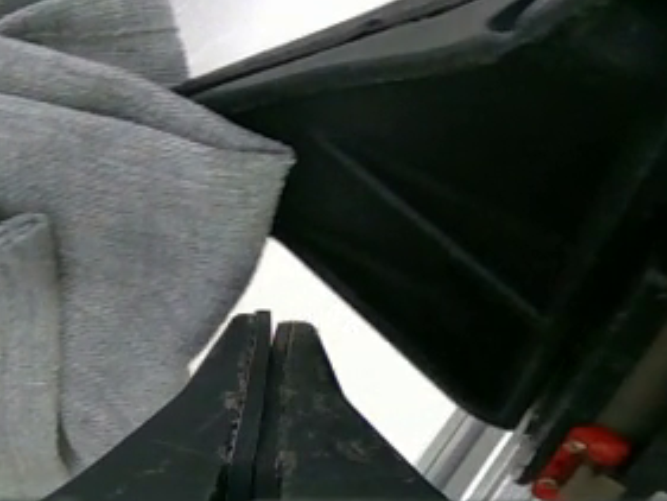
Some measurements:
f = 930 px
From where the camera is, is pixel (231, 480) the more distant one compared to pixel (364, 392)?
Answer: No.
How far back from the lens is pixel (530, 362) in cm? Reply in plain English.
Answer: From the viewpoint of this photo, pixel (530, 362) is 13.5 centimetres away.
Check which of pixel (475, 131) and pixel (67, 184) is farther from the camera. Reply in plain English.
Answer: Of pixel (475, 131) and pixel (67, 184), the more distant from the viewpoint is pixel (67, 184).
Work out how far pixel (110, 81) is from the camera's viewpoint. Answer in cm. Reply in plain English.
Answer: In camera coordinates, pixel (110, 81) has a depth of 14.9 centimetres.
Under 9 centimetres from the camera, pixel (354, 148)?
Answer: No.
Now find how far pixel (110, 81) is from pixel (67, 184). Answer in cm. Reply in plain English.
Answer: A string stretched from pixel (67, 184) to pixel (110, 81) would measure 1.8 centimetres.
